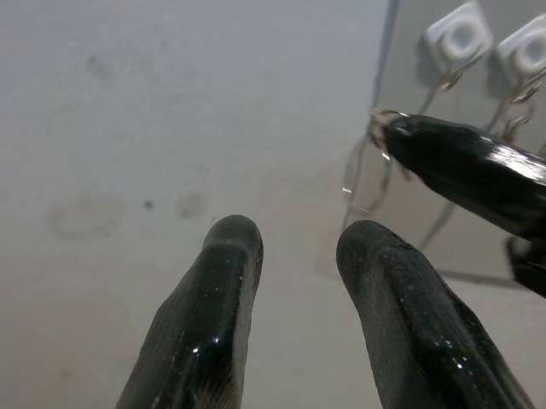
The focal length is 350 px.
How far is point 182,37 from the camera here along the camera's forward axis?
28.3cm

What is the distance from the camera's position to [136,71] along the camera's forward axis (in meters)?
0.290

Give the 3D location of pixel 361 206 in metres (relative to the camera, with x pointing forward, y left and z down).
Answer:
(0.325, -0.078, 0.001)

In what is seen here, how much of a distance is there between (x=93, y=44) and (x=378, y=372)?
320 millimetres

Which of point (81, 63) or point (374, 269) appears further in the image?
point (81, 63)

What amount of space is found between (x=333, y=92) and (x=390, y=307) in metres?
0.257

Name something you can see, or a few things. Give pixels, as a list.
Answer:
- key ring (377, 128)

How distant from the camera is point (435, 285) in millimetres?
67

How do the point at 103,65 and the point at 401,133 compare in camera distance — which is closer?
the point at 401,133

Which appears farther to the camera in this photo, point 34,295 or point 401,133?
point 34,295

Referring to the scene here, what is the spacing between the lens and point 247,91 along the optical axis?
0.968 ft

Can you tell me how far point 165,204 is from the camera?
1.065 ft

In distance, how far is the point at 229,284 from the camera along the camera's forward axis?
0.066 m

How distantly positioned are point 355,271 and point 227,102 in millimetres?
240

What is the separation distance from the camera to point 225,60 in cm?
28.7

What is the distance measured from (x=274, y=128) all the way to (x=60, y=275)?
258mm

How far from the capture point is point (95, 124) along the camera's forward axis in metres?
0.302

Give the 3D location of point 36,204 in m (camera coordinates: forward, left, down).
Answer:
(0.323, 0.226, -0.001)
